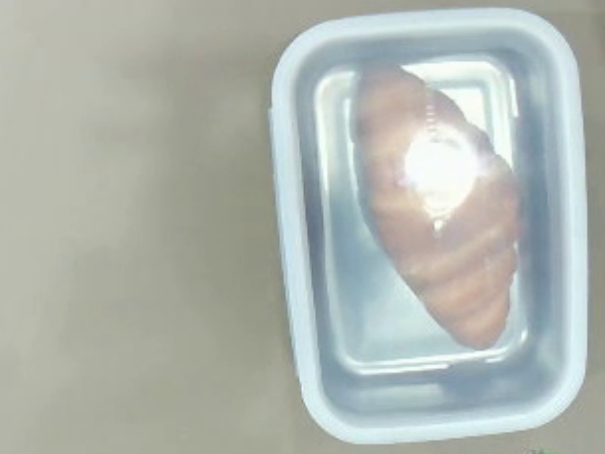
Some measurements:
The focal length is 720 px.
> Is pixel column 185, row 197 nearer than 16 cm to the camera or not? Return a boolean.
False
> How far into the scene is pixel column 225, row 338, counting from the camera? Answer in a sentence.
The depth at pixel column 225, row 338 is 38.2 cm.
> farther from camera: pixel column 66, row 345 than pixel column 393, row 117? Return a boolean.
True
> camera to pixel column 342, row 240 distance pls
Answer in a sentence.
In camera coordinates, pixel column 342, row 240 has a depth of 37.1 cm.
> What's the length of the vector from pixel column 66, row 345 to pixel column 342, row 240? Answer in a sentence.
The direct distance between pixel column 66, row 345 and pixel column 342, row 240 works out to 16.5 cm.
